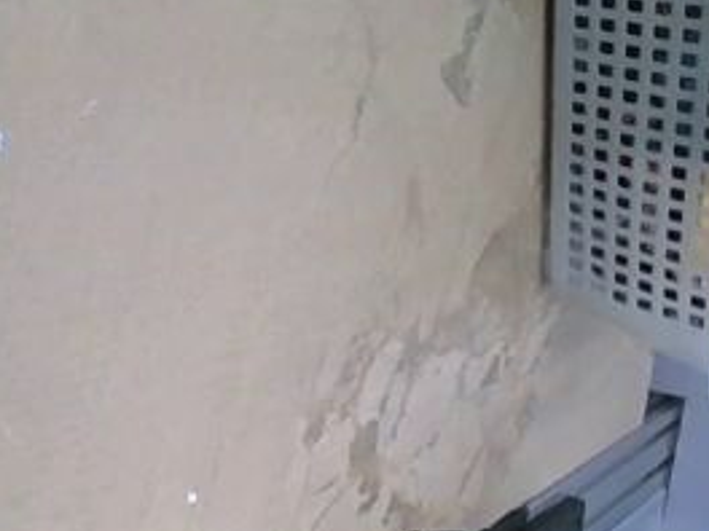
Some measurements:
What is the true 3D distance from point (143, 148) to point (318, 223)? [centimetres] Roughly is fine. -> Looks like 11 cm.
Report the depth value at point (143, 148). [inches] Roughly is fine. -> Roughly 14 in from the viewpoint.
